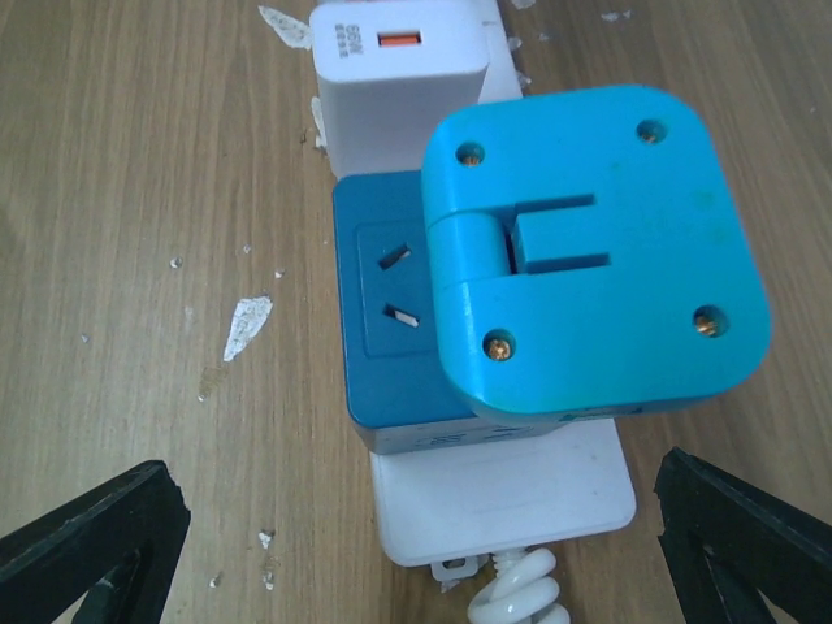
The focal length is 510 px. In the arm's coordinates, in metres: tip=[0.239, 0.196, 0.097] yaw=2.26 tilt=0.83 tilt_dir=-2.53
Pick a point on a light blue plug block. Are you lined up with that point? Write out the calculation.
Light blue plug block: at (588, 246)
Where the gripper would land if it went straight down: (404, 497)
Gap right in the picture ≈ 0.029 m
Gap up in the picture ≈ 0.041 m
Picture right, in the arm's axes = (cos(yaw), sin(yaw)) = (cos(2.26), sin(2.26)) = (-0.636, 0.772)
Picture up, in the arm's axes = (-sin(yaw), cos(yaw)) = (-0.772, -0.636)
Move = gap right * picture right + gap up * picture up = 0.029 * (-0.636, 0.772) + 0.041 * (-0.772, -0.636) = (-0.050, -0.004) m
Target = tip + move = (0.239, 0.196) + (-0.050, -0.004) = (0.189, 0.192) m
Distance to move = sqrt((-0.050)^2 + (-0.004)^2) = 0.050 m
Lined up (within 0.02 m)? 0.050 >= 0.02, so no
